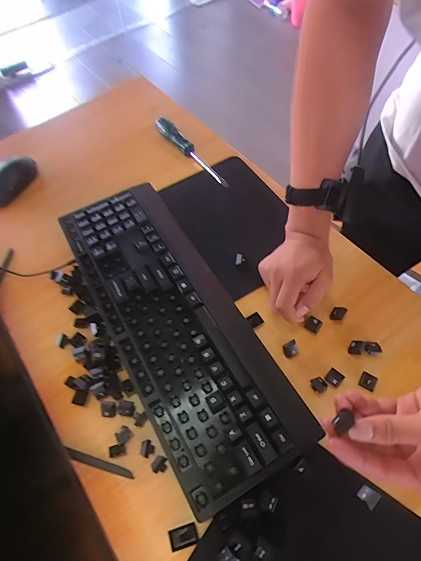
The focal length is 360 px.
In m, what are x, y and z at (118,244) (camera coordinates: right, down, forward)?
(-0.131, -0.052, 0.507)

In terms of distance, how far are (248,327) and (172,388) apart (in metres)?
0.119

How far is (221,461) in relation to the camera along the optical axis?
0.359 metres

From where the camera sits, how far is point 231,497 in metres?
0.340

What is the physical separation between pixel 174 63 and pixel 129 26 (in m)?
0.308

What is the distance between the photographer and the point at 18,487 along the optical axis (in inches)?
14.48

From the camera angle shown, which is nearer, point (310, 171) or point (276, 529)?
point (276, 529)

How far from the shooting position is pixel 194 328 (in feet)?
1.446

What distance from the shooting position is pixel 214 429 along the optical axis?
37.9cm

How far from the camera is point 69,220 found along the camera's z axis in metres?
0.535

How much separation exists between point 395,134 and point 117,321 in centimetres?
42.1

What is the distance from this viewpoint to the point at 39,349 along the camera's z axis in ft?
1.497

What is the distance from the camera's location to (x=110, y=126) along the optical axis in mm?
660

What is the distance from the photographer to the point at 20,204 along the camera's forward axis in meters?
0.567

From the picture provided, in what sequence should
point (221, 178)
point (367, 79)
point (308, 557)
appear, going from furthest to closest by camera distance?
point (221, 178) → point (367, 79) → point (308, 557)

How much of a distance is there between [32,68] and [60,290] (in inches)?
76.74

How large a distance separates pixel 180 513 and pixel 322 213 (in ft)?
1.185

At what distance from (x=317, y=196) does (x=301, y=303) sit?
0.128 metres

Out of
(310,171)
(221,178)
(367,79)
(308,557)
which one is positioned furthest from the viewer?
(221,178)

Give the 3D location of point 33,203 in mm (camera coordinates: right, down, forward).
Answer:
(-280, -121, 566)

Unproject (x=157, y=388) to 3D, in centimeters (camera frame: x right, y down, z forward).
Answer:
(-6.0, 12.3, 40.6)

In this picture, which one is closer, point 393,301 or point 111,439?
point 111,439

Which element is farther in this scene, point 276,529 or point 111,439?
point 111,439
